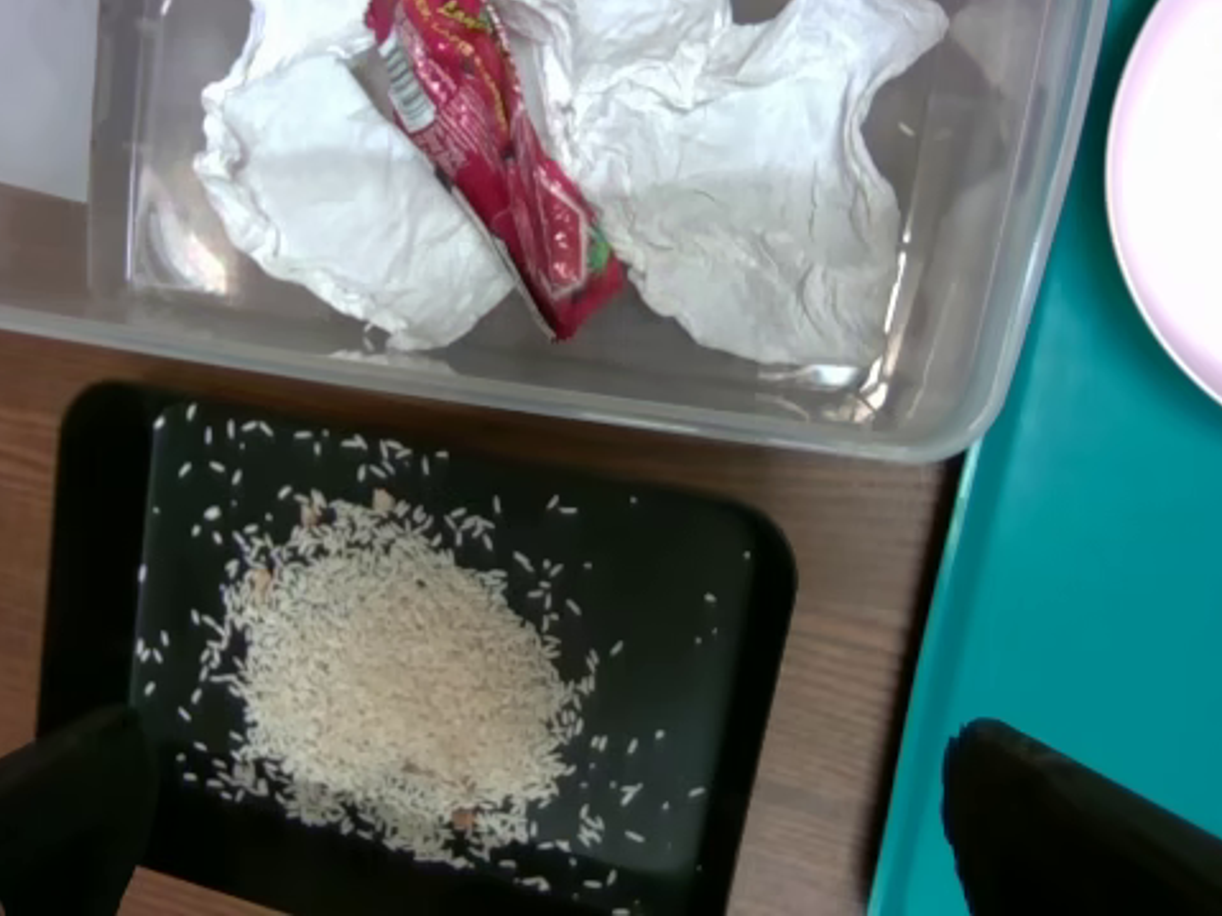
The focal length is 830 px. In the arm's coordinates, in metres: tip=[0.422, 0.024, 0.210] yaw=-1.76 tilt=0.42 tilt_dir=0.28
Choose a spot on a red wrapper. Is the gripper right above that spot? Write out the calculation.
Red wrapper: pixel (452, 72)
Spot straight below the gripper: (666, 508)
Gap right in the picture ≈ -0.069 m
Gap up in the picture ≈ 0.145 m
Picture right, in the arm's axes = (cos(yaw), sin(yaw)) = (cos(-1.76), sin(-1.76)) = (-0.188, -0.982)
Picture up, in the arm's axes = (-sin(yaw), cos(yaw)) = (0.982, -0.188)
Move = gap right × picture right + gap up × picture up = -0.069 × (-0.188, -0.982) + 0.145 × (0.982, -0.188) = (0.155, 0.040) m
Target = tip + move = (0.422, 0.024) + (0.155, 0.040) = (0.577, 0.064) m
Length of the move = √(0.155² + 0.040²) = 0.160 m
Lined up (within 0.02 m)? 0.160 ≥ 0.02, so no
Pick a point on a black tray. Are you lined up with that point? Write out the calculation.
Black tray: pixel (672, 547)
Spot straight below the gripper: (666, 508)
Gap right in the picture ≈ 0.003 m
Gap up in the picture ≈ -0.015 m
Picture right, in the arm's axes = (cos(yaw), sin(yaw)) = (cos(-1.76), sin(-1.76)) = (-0.188, -0.982)
Picture up, in the arm's axes = (-sin(yaw), cos(yaw)) = (0.982, -0.188)
Move = gap right × picture right + gap up × picture up = 0.003 × (-0.188, -0.982) + (-0.015) × (0.982, -0.188) = (-0.015, 0.000) m
Target = tip + move = (0.422, 0.024) + (-0.015, 0.000) = (0.407, 0.024) m
Length of the move = √((-0.015)² + 0.000²) = 0.015 m
Lined up (within 0.02 m)? 0.015 < 0.02, so yes
